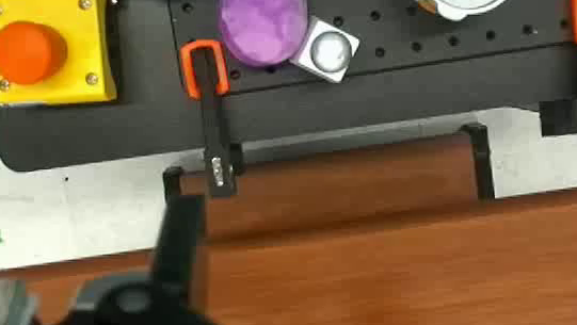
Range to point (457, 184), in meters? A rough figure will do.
The camera is 0.93 m from point (457, 184).
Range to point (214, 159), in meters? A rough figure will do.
The camera is 0.52 m from point (214, 159).
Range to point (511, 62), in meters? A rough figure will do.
The camera is 0.54 m from point (511, 62).
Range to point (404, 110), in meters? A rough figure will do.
The camera is 0.55 m from point (404, 110).
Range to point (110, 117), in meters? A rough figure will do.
The camera is 0.55 m from point (110, 117).
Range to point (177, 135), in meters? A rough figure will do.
The camera is 0.56 m from point (177, 135).
